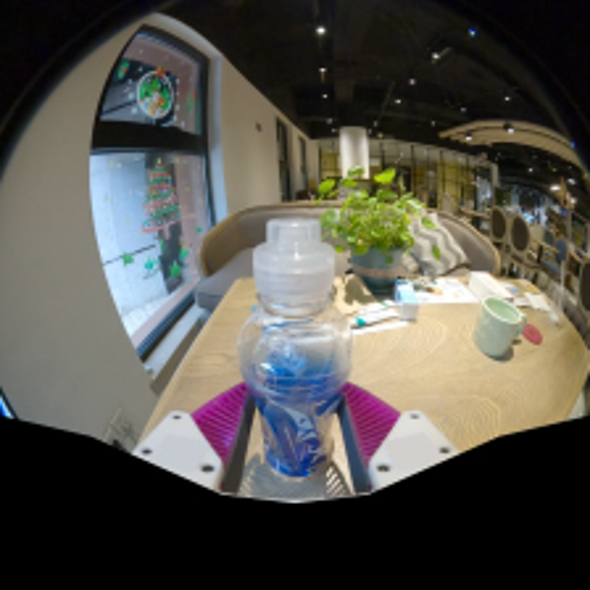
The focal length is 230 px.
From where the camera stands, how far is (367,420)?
9.4 cm

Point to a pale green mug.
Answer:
[499, 327]

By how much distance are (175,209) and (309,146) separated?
18.001 ft

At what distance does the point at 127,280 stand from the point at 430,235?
167.1cm

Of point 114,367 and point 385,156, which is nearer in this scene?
point 114,367

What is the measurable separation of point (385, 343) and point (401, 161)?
6.596 m

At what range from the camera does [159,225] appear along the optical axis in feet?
3.537

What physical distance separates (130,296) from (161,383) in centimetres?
42.6

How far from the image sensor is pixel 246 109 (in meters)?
1.813

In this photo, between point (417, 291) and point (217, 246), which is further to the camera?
point (217, 246)

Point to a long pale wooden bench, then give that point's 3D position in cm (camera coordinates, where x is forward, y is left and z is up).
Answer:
[449, 370], at (29.7, -24.8, -12.4)

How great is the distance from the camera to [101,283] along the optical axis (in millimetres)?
525

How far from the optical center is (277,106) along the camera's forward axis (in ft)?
9.418

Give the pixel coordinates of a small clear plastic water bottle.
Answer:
(293,356)

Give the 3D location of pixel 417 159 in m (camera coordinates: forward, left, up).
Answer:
(4.915, -3.372, 3.745)

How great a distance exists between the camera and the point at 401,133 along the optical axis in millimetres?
4420

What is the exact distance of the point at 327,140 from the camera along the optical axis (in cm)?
534.2

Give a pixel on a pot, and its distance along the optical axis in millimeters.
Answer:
(377, 269), 517 millimeters

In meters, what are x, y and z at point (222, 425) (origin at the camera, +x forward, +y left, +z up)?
(0.090, 0.034, -0.061)

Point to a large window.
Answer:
[146,185]

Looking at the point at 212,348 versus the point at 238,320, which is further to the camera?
the point at 238,320

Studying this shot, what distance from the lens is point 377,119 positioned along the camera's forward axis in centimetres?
395.8
